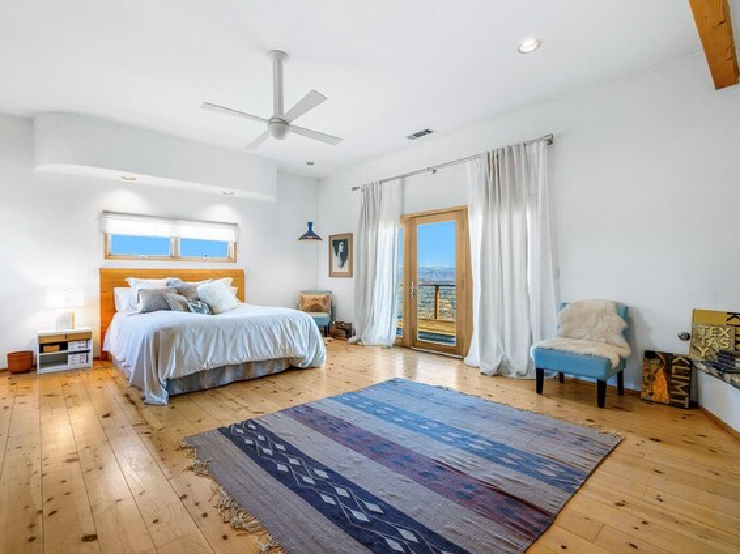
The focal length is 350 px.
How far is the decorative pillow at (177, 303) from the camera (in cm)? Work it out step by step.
Edge pixels: (164, 293), (190, 311)
Real span ≈ 39.0 cm
Span in pixels = sqrt((190 - 164)^2 + (311 - 293)^2) = 32 px
Distance = focal length * real span / span in pixels = 350 * 39.0 / 32 = 426.6 cm
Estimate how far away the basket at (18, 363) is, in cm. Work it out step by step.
Edge pixels: (6, 362), (34, 362)
Real span ≈ 32.4 cm
Span in pixels = 34 - 6 = 28 px
Distance = focal length * real span / span in pixels = 350 * 32.4 / 28 = 405.0 cm
